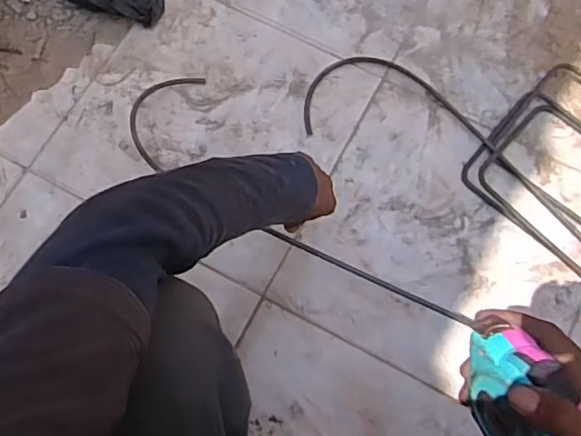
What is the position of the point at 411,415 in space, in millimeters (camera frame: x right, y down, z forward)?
(158, 258, 766)

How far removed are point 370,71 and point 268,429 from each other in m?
0.560

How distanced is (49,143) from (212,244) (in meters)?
0.564

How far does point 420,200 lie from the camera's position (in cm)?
88.0

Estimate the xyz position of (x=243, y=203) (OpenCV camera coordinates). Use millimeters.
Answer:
(-38, -11, 462)

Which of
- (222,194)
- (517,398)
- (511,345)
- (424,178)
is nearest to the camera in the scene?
(517,398)

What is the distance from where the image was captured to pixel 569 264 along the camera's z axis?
33.14 inches

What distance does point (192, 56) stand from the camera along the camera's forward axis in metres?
0.934

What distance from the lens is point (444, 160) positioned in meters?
0.896

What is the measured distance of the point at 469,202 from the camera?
0.878 meters

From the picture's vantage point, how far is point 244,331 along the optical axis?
2.612 ft

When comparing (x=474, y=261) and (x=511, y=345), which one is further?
(x=474, y=261)

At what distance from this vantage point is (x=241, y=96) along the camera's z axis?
91.6 centimetres

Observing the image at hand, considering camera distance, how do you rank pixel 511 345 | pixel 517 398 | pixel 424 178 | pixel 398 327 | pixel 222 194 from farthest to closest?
1. pixel 424 178
2. pixel 398 327
3. pixel 222 194
4. pixel 511 345
5. pixel 517 398

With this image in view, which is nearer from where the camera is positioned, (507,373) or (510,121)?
(507,373)

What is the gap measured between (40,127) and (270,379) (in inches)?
20.13

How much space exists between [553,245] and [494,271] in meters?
0.085

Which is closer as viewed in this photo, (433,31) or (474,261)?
(474,261)

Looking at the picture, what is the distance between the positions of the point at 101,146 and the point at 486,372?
0.672m

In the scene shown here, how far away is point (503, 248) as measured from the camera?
855mm

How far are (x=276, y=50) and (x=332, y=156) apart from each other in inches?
8.02

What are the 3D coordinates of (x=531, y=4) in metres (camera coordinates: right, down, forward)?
(0.406, -0.358, 1.007)

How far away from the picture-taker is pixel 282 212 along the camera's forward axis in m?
0.521
